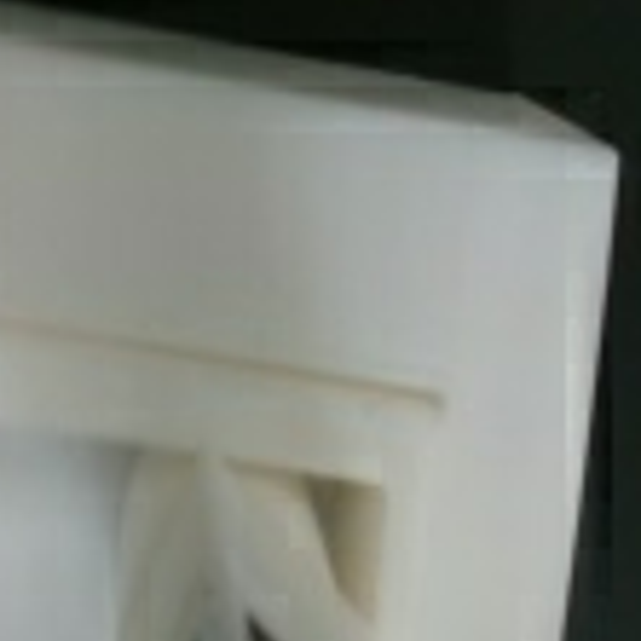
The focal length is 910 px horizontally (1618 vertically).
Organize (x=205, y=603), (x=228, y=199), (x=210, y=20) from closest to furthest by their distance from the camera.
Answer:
(x=205, y=603) < (x=228, y=199) < (x=210, y=20)

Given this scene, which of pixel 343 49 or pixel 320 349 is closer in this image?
pixel 320 349

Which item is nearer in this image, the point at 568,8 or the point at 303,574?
the point at 303,574

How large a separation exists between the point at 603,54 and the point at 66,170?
0.087 meters

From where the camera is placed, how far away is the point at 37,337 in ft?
0.371

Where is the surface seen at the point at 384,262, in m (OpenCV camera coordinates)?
(0.008, -0.004, 0.120)

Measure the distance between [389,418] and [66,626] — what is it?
0.060 m

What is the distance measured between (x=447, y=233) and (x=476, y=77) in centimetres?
3.3

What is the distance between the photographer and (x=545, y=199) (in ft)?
0.401

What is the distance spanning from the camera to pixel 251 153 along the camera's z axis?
11.4 centimetres

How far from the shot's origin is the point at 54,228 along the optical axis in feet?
0.365

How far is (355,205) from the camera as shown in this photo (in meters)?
0.118

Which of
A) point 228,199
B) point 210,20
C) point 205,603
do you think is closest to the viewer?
point 205,603

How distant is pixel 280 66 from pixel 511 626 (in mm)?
55

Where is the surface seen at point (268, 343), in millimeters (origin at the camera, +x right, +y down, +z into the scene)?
(-7, 2, 118)

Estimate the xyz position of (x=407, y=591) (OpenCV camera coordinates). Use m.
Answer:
(0.012, 0.021, 0.127)

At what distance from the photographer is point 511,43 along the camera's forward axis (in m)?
0.149

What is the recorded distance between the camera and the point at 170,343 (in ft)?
0.381

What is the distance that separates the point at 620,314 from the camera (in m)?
0.159

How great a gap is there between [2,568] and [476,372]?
0.250 feet

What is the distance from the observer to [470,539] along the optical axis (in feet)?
0.420

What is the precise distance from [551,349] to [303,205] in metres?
0.035

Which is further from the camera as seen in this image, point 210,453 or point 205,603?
point 210,453
